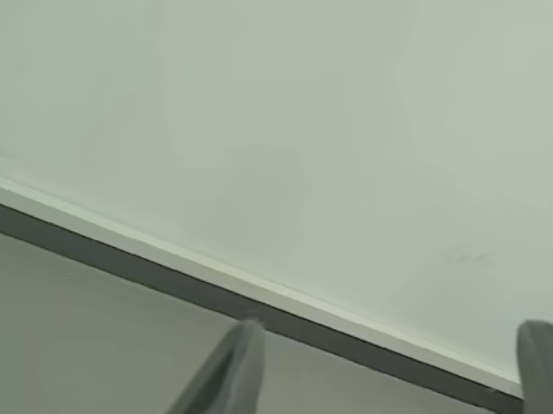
<question>Pixel x=252, y=291 and pixel x=89, y=385: which is further from the camera?</question>
<answer>Pixel x=252, y=291.</answer>
<question>How far off is pixel x=156, y=349 from whoever took this picture?</question>
<answer>697 millimetres.</answer>
<question>Please tell me the depth of pixel x=471, y=222 as seen from the camera.</question>
<answer>665 millimetres.</answer>
<question>Taking depth into account, what's the distance between pixel x=471, y=222 and pixel x=252, y=291?</question>
<answer>257 millimetres.</answer>
<question>Depth check: is pixel x=118, y=208 in front of pixel x=131, y=5 from the camera's point of view? (yes/no)</question>
<answer>No.</answer>
<question>What's the spatial distance between pixel x=89, y=385 and pixel x=118, y=208?</question>
<answer>188 millimetres.</answer>
<question>Report the point-to-point distance between pixel x=156, y=349 and pixel x=62, y=323.</question>
<answer>96 millimetres.</answer>
<question>Depth reading at pixel x=62, y=323?</question>
<answer>680 millimetres.</answer>
